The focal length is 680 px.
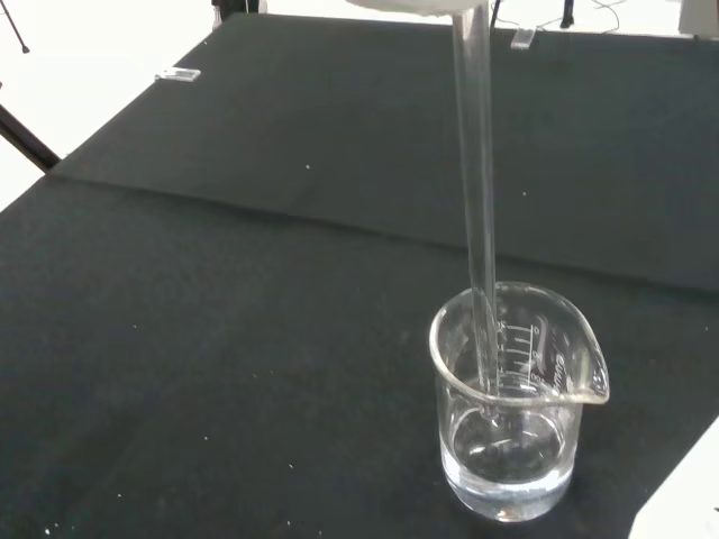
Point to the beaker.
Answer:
(513, 405)

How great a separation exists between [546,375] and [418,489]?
0.087 metres

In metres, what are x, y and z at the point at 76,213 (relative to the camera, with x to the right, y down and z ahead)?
(-0.229, -0.045, 0.553)

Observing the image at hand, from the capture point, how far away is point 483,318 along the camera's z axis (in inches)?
12.61

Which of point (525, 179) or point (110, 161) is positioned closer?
point (525, 179)

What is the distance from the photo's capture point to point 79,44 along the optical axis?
2.526 m

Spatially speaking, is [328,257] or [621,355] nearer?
[621,355]

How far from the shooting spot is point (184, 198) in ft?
1.815

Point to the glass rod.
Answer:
(480, 215)

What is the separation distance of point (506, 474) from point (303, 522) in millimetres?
105

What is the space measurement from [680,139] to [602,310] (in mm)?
201

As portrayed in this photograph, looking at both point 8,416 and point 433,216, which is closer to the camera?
point 8,416

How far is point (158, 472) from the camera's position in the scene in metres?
0.372

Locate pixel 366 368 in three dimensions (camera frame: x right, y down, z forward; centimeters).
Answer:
(0.2, 5.9, 40.8)

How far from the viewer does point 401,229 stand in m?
0.498

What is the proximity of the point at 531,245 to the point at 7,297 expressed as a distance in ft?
1.209

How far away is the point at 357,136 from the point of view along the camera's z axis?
594 millimetres

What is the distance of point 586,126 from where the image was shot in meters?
0.568

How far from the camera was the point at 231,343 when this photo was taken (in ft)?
1.425
